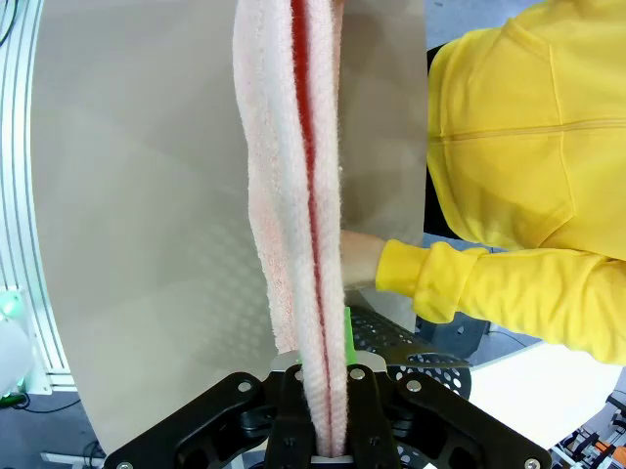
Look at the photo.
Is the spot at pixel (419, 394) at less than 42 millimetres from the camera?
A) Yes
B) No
B
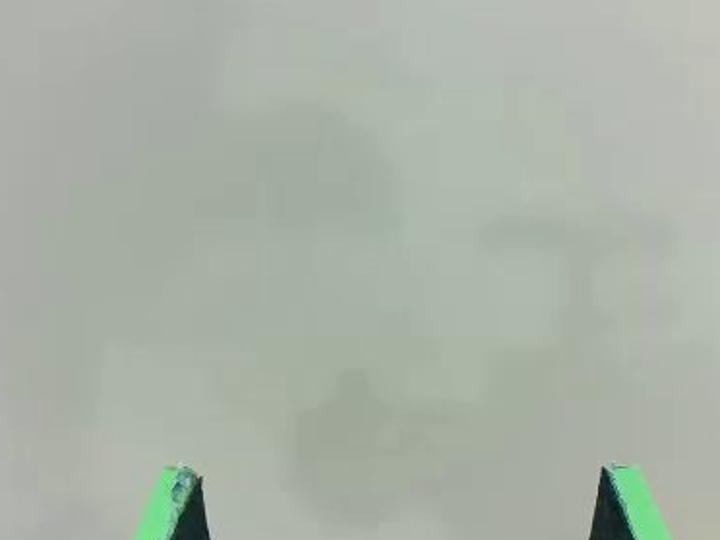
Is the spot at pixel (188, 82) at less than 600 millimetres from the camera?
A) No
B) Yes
B
